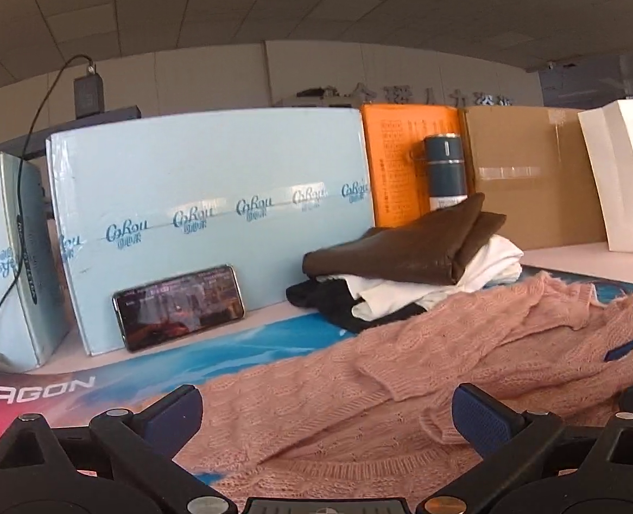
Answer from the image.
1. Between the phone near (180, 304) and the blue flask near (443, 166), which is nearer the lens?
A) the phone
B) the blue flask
A)
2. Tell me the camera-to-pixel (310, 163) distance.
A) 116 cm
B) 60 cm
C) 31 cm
B)
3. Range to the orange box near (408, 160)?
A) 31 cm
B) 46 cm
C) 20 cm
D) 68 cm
D)
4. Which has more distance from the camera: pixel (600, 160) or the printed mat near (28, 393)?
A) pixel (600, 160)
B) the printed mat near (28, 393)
A)
